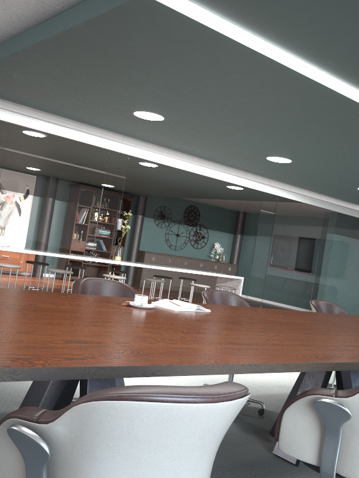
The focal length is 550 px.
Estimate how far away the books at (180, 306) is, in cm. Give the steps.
Opposite edges: (154, 301), (210, 312)
Actual size ~ 29.6 cm
Apparent size = sqrt((210 - 154)**2 + (312 - 301)**2) = 57 px
Distance = focal length * actual size / apparent size = 550 * 29.6 / 57 = 285.6 cm
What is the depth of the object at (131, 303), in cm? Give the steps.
Opposite edges: (117, 301), (142, 305)
Actual size ~ 12.2 cm
Apparent size = sqrt((142 - 117)**2 + (305 - 301)**2) = 25 px
Distance = focal length * actual size / apparent size = 550 * 12.2 / 25 = 268.4 cm
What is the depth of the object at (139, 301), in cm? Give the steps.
Opposite edges: (126, 301), (154, 307)
Actual size ~ 13.6 cm
Apparent size = sqrt((154 - 126)**2 + (307 - 301)**2) = 29 px
Distance = focal length * actual size / apparent size = 550 * 13.6 / 29 = 257.9 cm
